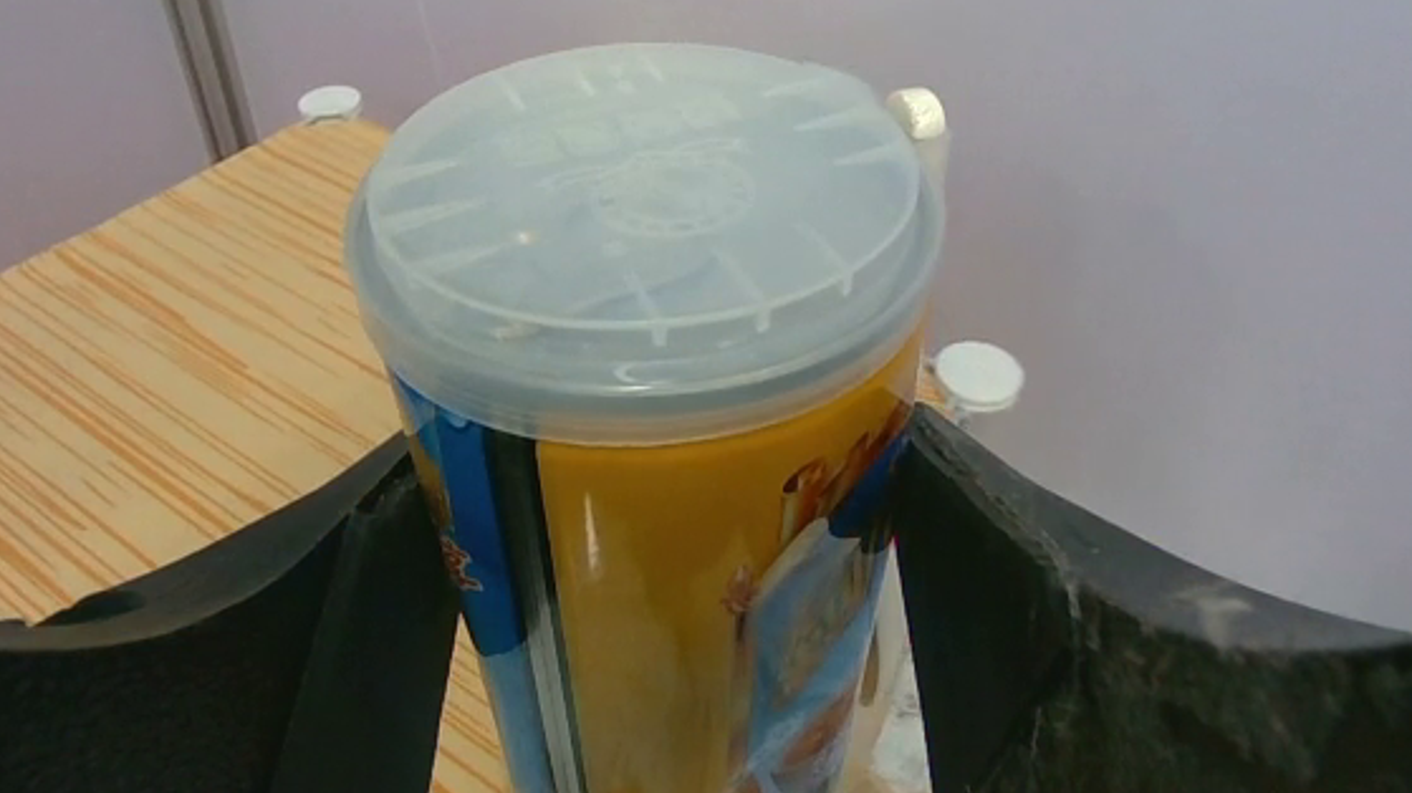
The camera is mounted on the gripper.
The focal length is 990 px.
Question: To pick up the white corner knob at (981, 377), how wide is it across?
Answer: I'd put it at 4 centimetres.

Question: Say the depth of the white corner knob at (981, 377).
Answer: The white corner knob at (981, 377) sits about 41 centimetres away.

